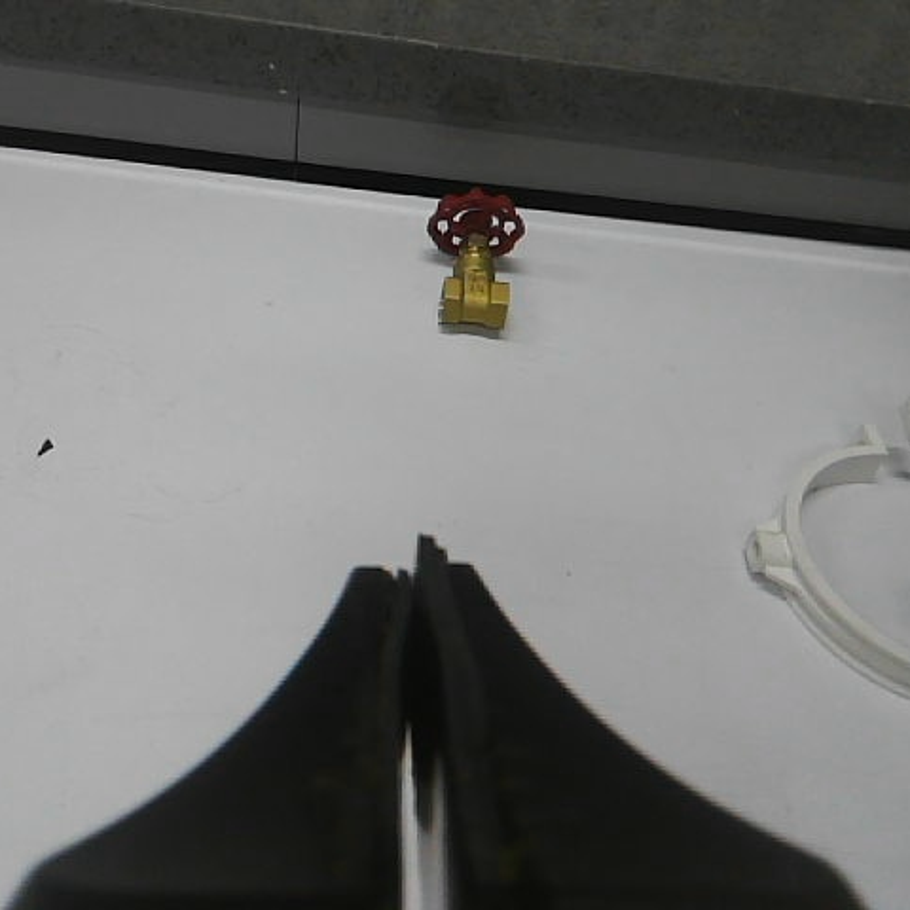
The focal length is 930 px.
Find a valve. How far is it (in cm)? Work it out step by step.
Location: (476, 226)
Edges: (466, 323), (481, 188)
Apparent size = sqrt((481 - 466)^2 + (323 - 188)^2) = 136 px
Actual size: about 7.4 cm
Distance = focal length * actual size / apparent size = 930 * 7.4 / 136 = 50.6 cm
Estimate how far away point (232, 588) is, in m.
0.365
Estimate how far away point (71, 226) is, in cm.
51.2
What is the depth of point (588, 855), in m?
0.060
